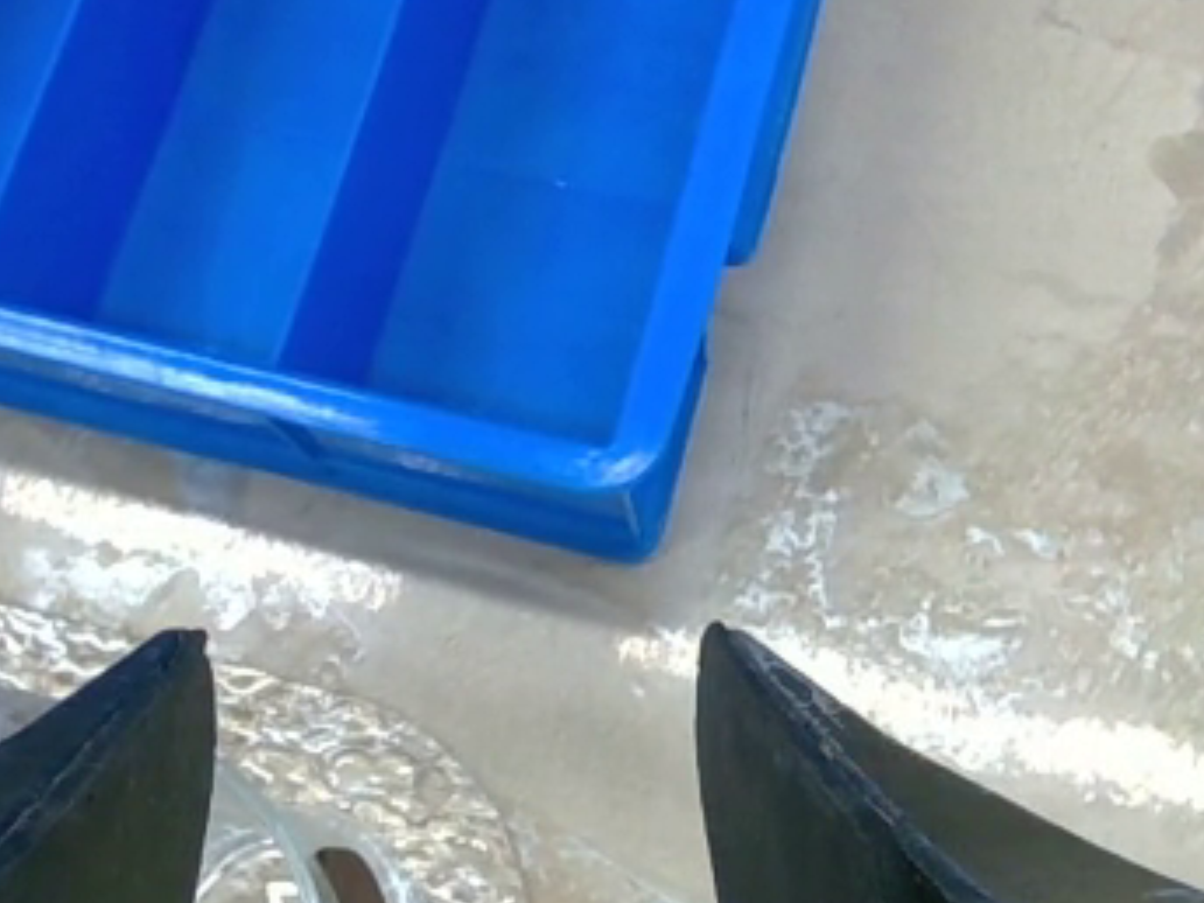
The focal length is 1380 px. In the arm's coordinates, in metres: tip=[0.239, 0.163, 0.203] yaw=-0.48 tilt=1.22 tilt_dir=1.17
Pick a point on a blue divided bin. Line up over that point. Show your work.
Blue divided bin: at (250, 50)
Where the gripper would land: (623, 826)
Error right in the picture ≈ -0.098 m
Error up in the picture ≈ 0.218 m
Picture right, in the arm's axes = (cos(yaw), sin(yaw)) = (cos(-0.48), sin(-0.48)) = (0.887, -0.462)
Picture up, in the arm's axes = (-sin(yaw), cos(yaw)) = (0.462, 0.887)
Move = error right × picture right + error up × picture up = -0.098 × (0.887, -0.462) + 0.218 × (0.462, 0.887) = (0.014, 0.239) m
Goal = tip + move = (0.239, 0.163) + (0.014, 0.239) = (0.253, 0.402) m
Length of the move = √(0.014² + 0.239²) = 0.239 m
Lined up already (within 0.02 m)? 0.239 ≥ 0.02, so no
